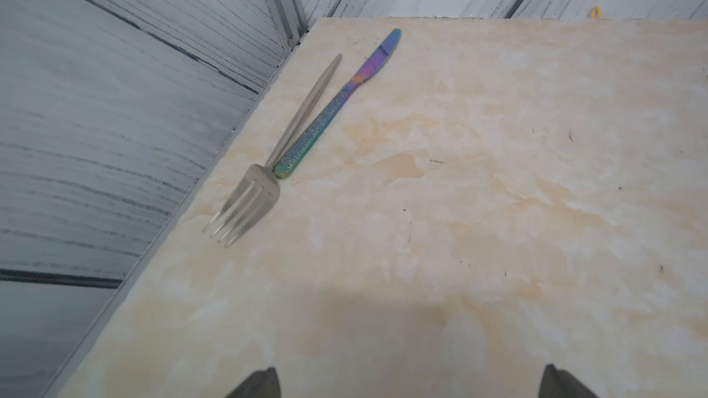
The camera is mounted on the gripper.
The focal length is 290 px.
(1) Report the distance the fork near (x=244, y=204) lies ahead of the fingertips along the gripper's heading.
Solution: 0.113 m forward.
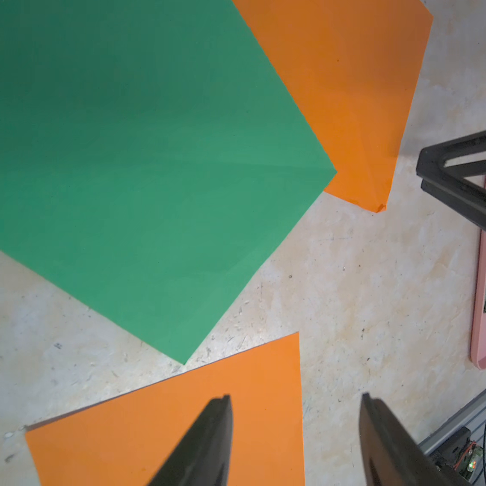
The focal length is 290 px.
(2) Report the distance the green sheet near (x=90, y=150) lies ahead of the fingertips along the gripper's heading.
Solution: 0.100 m forward.
